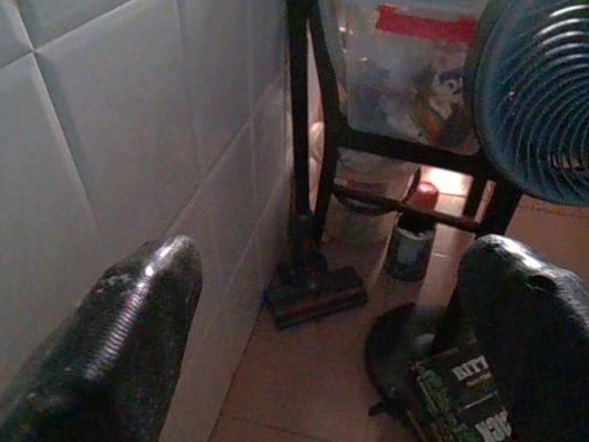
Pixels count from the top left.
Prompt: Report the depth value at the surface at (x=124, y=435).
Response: 2.5in

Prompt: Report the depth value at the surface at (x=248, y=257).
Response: 30.5in

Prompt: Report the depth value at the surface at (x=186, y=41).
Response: 17.4in

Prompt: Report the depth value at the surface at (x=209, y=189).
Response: 21.8in

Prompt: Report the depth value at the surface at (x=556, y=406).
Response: 2.6in

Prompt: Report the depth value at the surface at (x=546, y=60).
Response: 15.3in

